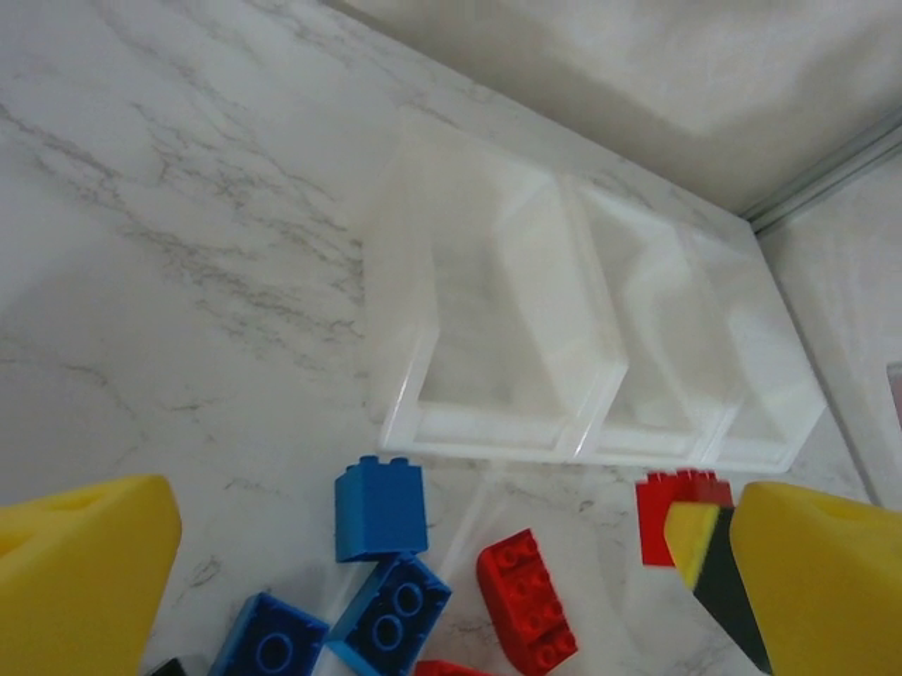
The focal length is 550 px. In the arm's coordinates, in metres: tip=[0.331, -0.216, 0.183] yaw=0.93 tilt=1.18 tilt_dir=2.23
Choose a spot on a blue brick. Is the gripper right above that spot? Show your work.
Blue brick: pixel (382, 509)
Where the gripper would land: (216, 609)
Offset right in the picture ≈ 0.053 m
Offset up in the picture ≈ 0.042 m
Picture right, in the arm's axes = (cos(yaw), sin(yaw)) = (cos(0.93), sin(0.93)) = (0.598, 0.802)
Picture up, in the arm's axes = (-sin(yaw), cos(yaw)) = (-0.802, 0.598)
Move = offset right × picture right + offset up × picture up = 0.053 × (0.598, 0.802) + 0.042 × (-0.802, 0.598) = (-0.002, 0.068) m
Goal = tip + move = (0.331, -0.216) + (-0.002, 0.068) = (0.329, -0.148) m
Distance to move = √((-0.002)² + 0.068²) = 0.068 m
Lined up (within 0.02 m)? 0.068 ≥ 0.02, so no
